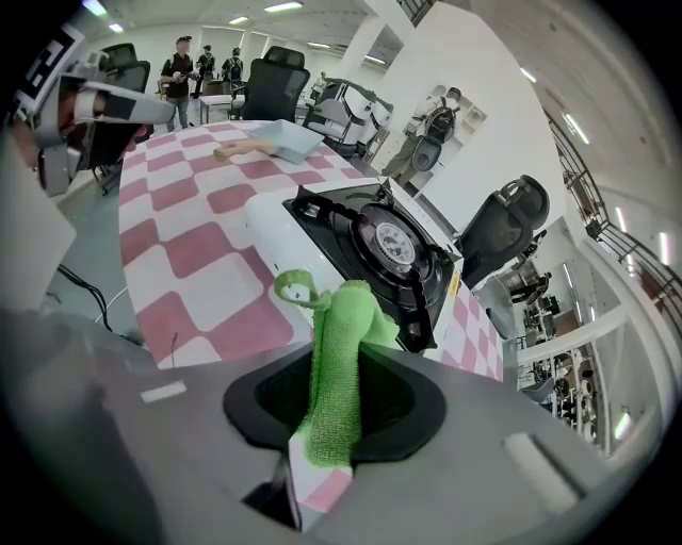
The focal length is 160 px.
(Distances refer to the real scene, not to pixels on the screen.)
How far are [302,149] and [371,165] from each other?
8.767 feet

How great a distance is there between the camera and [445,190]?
2.368 metres

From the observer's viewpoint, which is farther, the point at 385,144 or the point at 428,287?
the point at 385,144

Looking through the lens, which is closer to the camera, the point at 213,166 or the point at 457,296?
the point at 213,166

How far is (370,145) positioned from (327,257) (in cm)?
306.2

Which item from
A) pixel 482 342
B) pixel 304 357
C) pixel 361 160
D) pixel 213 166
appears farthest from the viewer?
pixel 361 160

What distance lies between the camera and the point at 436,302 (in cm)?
18.6

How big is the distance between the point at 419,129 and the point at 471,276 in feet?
9.225

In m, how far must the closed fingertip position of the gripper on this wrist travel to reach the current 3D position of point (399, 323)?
0.077

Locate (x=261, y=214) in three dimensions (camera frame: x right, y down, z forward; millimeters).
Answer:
(-78, -52, 145)

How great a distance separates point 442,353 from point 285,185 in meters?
0.458

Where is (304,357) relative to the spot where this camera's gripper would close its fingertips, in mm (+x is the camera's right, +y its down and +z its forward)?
(-13, -3, -26)

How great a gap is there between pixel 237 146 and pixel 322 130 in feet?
6.611

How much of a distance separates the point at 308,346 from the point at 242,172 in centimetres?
34.3

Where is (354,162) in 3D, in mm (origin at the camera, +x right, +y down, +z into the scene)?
(226, -1701, 2340)

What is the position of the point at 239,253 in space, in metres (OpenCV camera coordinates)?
(-0.136, -0.017, 0.194)

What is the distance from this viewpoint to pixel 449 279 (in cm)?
23.0

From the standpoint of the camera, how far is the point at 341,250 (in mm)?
162

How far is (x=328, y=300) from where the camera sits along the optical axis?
10.3 cm

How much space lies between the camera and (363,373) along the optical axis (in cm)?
8.4

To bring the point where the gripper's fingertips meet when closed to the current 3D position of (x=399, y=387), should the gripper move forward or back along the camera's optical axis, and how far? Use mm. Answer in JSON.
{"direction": "back", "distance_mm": 47}

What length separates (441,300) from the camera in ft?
0.638

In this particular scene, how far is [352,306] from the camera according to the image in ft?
0.328

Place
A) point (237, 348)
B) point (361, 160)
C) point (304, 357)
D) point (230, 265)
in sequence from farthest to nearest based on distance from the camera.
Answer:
point (361, 160)
point (230, 265)
point (237, 348)
point (304, 357)

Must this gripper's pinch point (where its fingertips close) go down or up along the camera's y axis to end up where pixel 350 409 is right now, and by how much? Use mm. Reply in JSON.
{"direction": "down", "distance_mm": 28}

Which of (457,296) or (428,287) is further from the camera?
(457,296)

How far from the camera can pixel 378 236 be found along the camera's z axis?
7.76 inches
